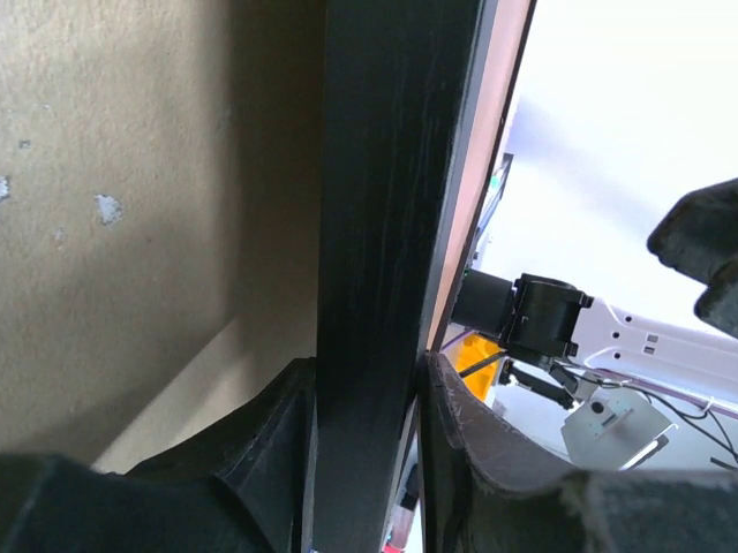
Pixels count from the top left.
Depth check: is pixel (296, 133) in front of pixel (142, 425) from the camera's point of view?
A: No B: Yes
A
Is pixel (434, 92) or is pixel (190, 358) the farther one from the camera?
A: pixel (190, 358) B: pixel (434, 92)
A
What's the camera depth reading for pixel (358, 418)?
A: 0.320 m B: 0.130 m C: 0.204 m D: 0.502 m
B
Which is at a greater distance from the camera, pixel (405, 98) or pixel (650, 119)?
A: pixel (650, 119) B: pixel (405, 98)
A
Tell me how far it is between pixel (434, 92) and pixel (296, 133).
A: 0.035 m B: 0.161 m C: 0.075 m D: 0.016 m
C
